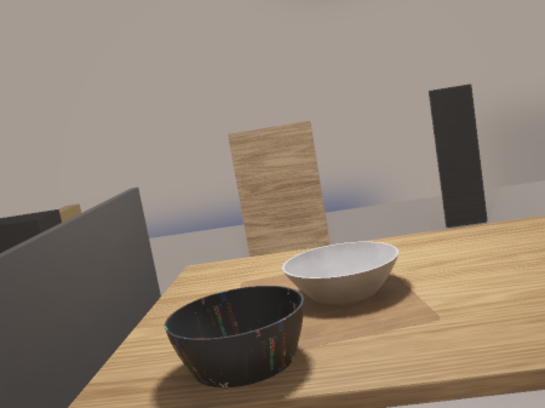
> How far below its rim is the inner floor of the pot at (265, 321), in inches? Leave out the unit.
3
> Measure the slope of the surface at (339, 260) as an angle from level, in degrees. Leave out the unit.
54
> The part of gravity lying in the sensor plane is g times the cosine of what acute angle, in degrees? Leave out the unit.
10
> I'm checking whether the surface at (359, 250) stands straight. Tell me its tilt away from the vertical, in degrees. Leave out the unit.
29
